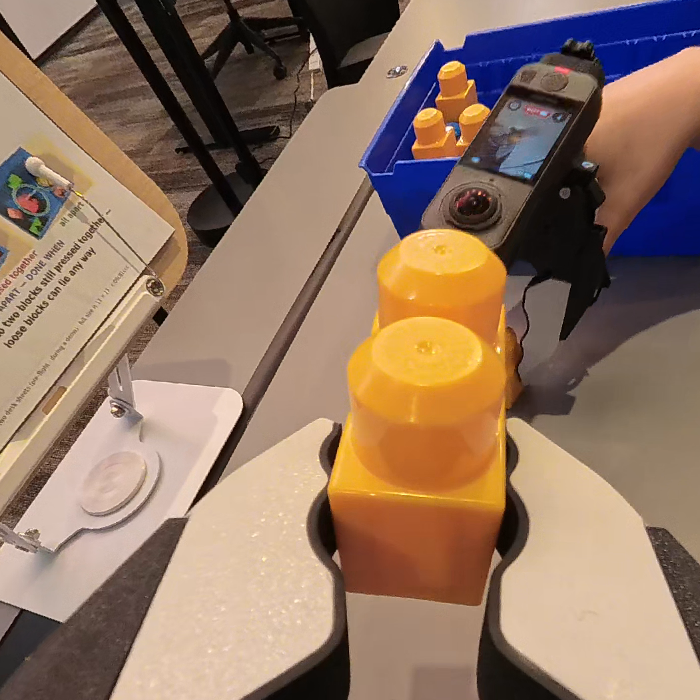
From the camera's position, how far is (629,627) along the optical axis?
0.210ft

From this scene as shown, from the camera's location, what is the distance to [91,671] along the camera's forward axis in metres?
0.065

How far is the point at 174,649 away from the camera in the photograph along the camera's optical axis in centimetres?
6.7

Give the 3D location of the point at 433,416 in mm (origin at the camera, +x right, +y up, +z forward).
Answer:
(13, -11, 81)

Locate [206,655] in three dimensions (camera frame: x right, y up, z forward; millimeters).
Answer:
(-19, -40, 66)

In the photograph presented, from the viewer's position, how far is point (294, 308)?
0.569 metres

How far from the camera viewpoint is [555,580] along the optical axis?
7.3cm

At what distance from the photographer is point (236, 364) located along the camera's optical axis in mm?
541

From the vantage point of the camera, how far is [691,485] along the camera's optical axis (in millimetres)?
299

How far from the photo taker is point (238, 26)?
124.98 inches

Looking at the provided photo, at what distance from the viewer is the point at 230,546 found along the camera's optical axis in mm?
86

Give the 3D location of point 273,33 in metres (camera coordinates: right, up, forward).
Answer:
(-0.381, 1.703, 3.567)
